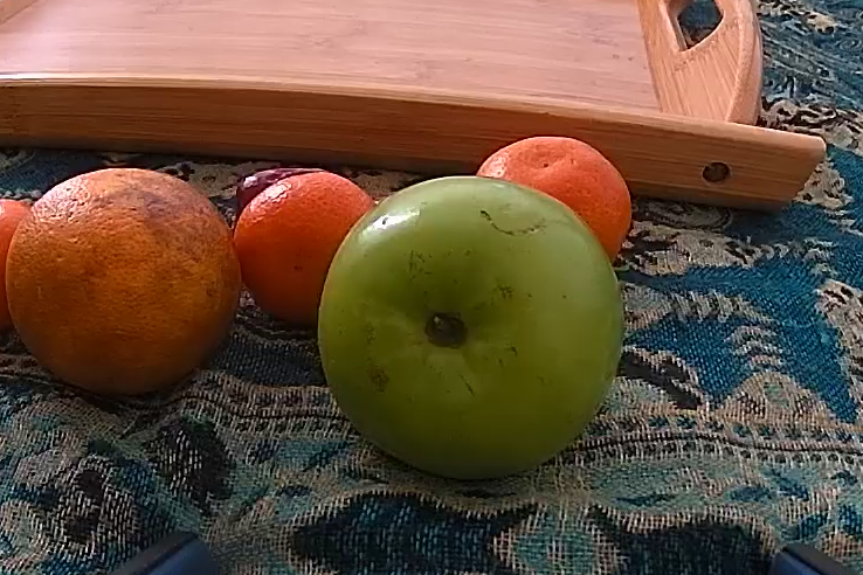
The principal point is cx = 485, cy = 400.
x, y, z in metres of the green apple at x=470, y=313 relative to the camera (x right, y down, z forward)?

[-0.003, -0.005, 0.146]

